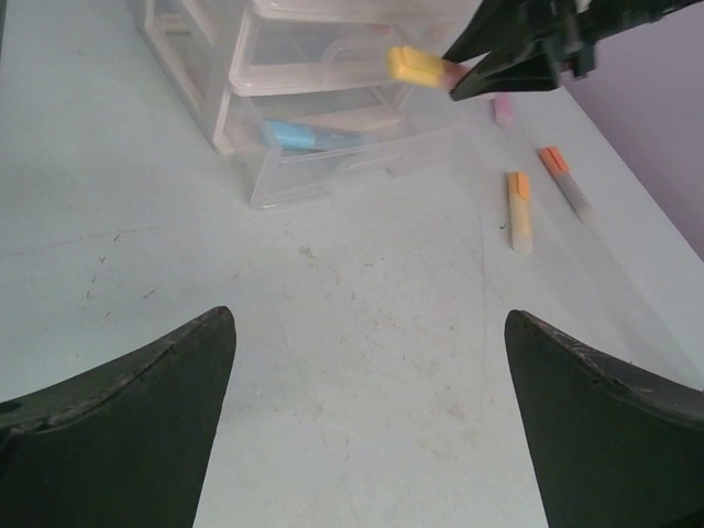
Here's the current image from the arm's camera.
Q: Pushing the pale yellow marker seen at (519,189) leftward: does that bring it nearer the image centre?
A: Yes.
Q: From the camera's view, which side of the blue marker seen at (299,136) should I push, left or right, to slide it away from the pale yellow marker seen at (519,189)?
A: Right.
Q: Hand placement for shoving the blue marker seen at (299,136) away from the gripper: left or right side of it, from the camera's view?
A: Right.
